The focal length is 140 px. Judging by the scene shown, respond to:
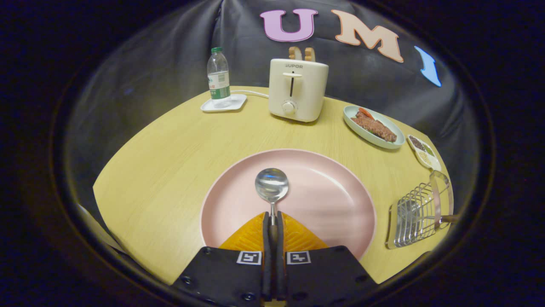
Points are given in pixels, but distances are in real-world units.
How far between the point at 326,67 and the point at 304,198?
0.29 meters

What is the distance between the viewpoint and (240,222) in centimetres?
14.6

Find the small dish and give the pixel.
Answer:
(423, 153)

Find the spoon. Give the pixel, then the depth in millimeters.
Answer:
(272, 188), 172 millimeters

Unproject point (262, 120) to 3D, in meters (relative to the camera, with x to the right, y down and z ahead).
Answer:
(-0.033, -0.109, 0.329)

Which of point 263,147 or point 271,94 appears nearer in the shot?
point 263,147

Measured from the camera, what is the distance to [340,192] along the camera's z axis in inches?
6.87

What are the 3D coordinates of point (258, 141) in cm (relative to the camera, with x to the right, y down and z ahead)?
(-3.4, -4.0, 26.9)

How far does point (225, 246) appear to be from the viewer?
0.08 m

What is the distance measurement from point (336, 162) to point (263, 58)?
2.215 feet

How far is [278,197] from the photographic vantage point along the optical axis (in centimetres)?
16.6

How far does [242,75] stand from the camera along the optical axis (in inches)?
24.18

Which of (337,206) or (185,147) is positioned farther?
(185,147)

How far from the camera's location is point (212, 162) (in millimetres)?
227

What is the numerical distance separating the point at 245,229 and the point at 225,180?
0.09 m

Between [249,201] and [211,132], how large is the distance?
21.3 centimetres

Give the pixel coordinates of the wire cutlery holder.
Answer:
(420,212)

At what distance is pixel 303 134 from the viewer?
28.6cm

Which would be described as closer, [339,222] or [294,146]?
[339,222]

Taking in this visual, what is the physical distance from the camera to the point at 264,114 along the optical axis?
34.9 centimetres
